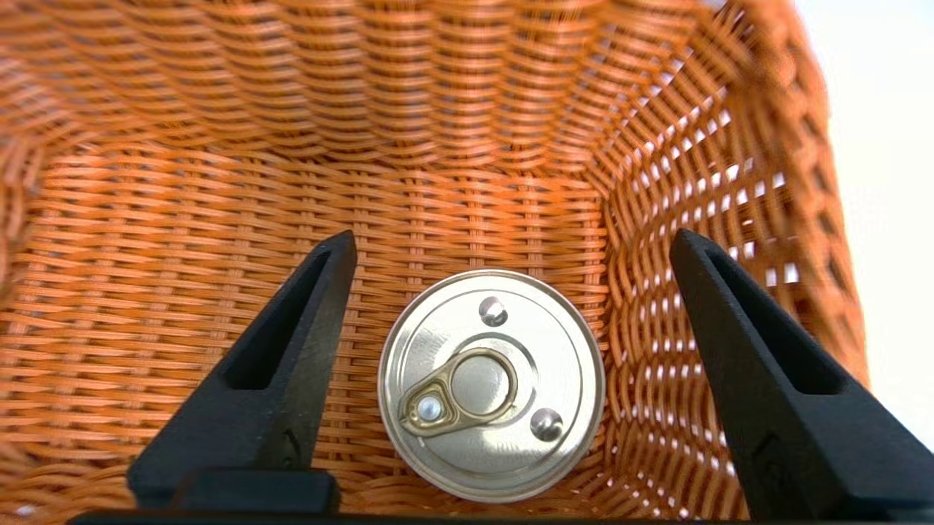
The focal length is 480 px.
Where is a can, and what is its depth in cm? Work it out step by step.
Pixel: (491, 363)
Edge pixels: (446, 490), (536, 280)
Size in the image = √((536 - 446)² + (490 - 280)²) = 228 px
Actual size ≈ 6.6 cm
Distance = focal length × actual size / size in the image = 480 × 6.6 / 228 = 13.9 cm
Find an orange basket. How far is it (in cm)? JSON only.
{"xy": [511, 133], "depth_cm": 18.7}
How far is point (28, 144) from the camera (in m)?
0.177
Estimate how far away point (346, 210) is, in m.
0.193
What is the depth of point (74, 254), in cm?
17.7
